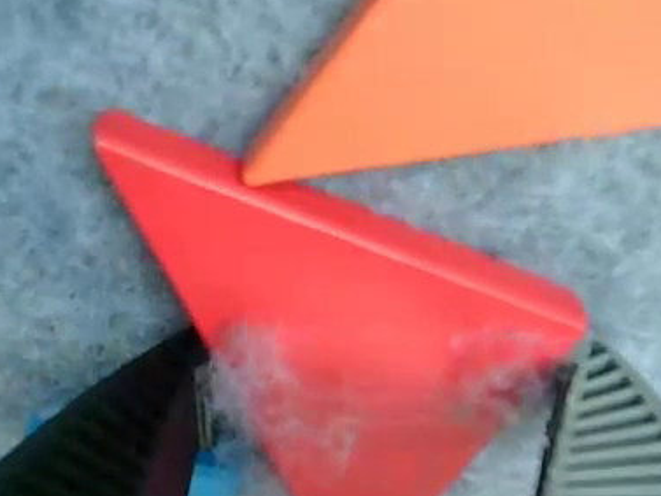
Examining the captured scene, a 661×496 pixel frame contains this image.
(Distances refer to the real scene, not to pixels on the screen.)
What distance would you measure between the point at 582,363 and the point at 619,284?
12mm

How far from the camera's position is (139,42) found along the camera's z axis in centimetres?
9.0

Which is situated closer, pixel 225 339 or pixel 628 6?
pixel 628 6

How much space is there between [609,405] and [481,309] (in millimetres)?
18

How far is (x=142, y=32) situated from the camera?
89mm

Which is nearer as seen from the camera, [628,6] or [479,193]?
[628,6]

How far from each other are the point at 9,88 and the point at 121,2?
0.73 inches

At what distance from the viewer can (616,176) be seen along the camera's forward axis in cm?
10.1

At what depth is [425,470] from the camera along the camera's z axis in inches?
4.68

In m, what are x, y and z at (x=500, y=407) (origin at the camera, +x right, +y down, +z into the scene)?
(0.023, 0.022, 0.111)

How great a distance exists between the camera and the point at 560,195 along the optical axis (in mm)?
102

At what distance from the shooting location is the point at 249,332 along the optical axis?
10.5cm

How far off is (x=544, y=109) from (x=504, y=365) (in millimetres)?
36

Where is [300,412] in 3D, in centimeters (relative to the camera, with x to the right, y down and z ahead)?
(-0.4, 2.3, 11.2)

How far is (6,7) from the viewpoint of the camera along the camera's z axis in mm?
87

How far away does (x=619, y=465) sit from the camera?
0.091 meters

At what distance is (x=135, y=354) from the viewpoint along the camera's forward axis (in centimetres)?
11.8

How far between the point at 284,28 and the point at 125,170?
2.5cm

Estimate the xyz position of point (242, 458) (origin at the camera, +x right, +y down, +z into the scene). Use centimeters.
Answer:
(-1.3, 3.2, 11.9)

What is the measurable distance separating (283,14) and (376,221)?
2.8cm
